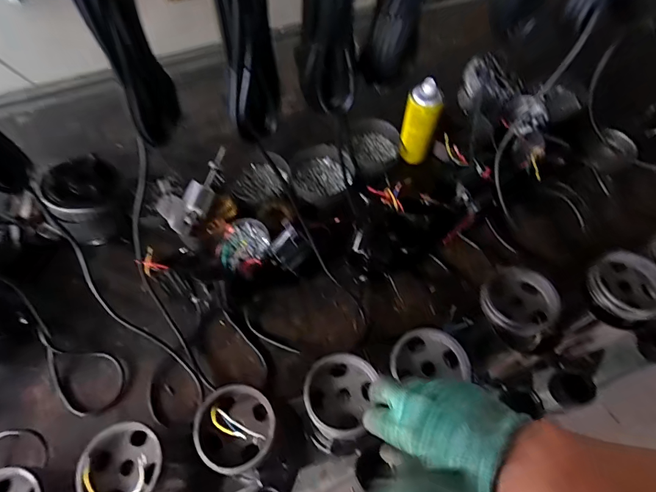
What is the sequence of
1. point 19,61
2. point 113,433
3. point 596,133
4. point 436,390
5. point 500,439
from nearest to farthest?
point 500,439 < point 436,390 < point 113,433 < point 596,133 < point 19,61

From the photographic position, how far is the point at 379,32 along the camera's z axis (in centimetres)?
42.9

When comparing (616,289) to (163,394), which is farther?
(163,394)

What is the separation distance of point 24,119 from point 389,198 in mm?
964

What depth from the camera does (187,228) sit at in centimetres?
74.9

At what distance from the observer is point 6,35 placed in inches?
66.60

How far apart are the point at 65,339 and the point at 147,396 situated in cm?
20.6

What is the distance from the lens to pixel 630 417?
1325 mm

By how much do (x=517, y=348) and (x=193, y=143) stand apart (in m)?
0.756

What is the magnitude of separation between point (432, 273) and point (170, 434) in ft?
1.716

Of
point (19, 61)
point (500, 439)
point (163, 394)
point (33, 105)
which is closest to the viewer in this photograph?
point (500, 439)

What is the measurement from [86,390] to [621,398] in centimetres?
157.8

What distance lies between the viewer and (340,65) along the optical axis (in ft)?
1.416

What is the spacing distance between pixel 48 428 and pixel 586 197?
3.404 feet

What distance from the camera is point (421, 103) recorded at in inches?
29.42

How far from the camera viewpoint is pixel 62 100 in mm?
1002

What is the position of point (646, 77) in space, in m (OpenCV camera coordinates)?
(0.672, -0.357, 0.852)

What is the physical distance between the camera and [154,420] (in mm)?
603

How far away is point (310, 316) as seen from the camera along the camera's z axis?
70.2 centimetres

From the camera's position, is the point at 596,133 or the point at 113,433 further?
the point at 596,133

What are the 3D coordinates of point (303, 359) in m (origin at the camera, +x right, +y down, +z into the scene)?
(-0.042, 0.191, 0.653)

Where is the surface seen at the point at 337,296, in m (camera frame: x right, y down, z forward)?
(0.017, 0.093, 0.722)

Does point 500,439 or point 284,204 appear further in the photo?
point 284,204
